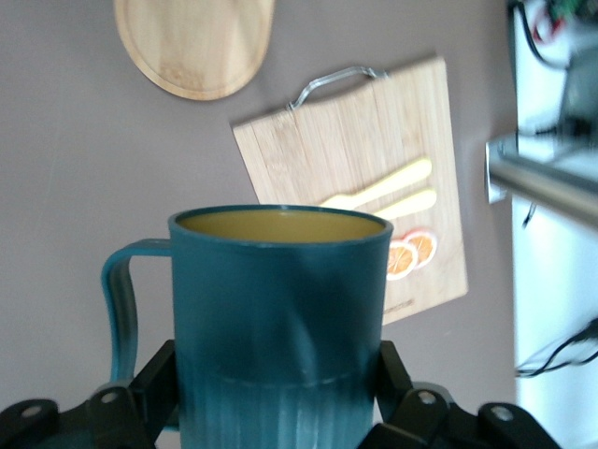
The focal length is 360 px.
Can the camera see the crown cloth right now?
No.
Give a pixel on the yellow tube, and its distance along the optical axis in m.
I'd need a view that shows the yellow tube, and this one doesn't.
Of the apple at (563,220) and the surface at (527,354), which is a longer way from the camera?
I don't see an apple.
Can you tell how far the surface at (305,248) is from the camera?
The surface at (305,248) sits 0.098 m from the camera.
